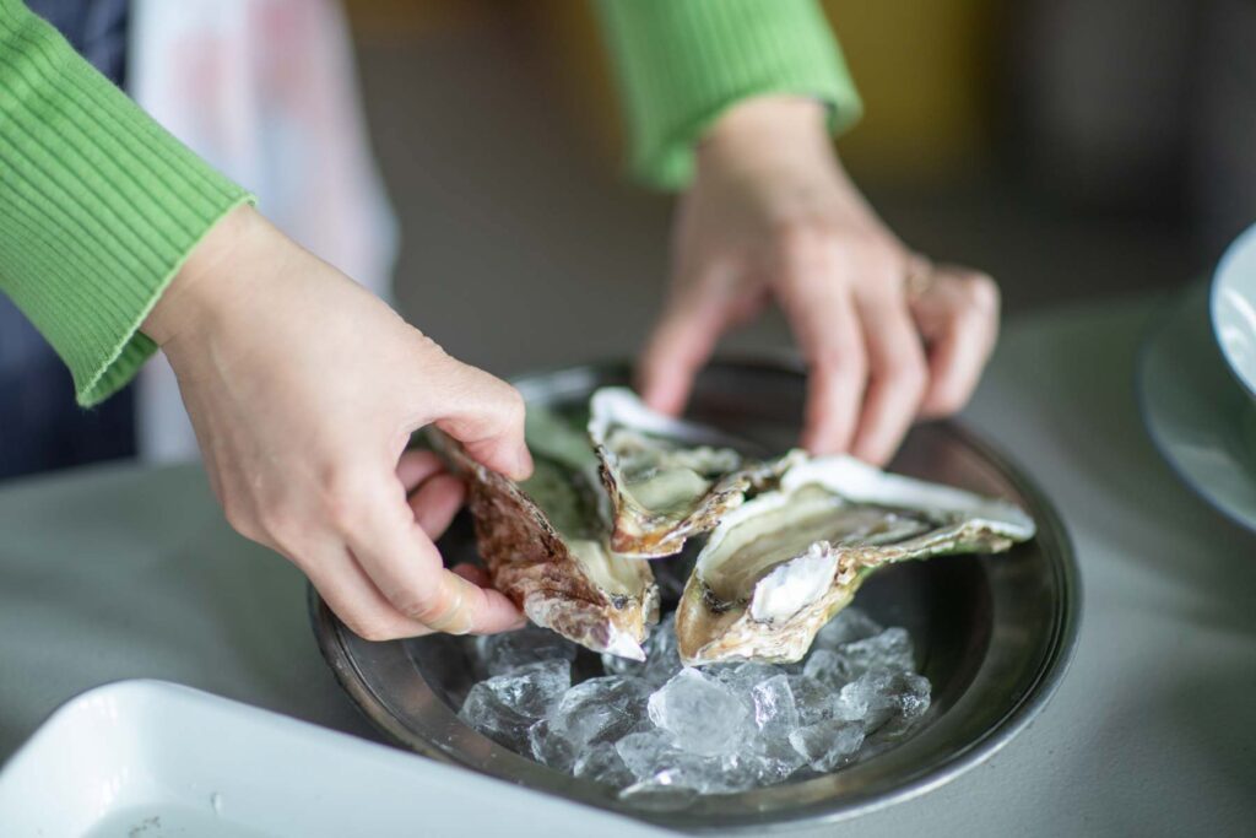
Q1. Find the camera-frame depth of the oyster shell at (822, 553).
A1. It's roughly 0.538 meters from the lens.

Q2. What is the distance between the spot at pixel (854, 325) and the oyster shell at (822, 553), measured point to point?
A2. About 0.150 meters, straight-line.

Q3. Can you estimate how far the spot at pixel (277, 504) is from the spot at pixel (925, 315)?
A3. Somewhere around 0.273 meters.

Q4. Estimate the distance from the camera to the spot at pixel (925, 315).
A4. About 0.687 meters.

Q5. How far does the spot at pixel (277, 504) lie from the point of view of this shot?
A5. Around 0.515 meters.

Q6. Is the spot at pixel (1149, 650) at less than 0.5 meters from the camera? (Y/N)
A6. N.

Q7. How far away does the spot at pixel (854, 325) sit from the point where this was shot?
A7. Approximately 0.668 meters.

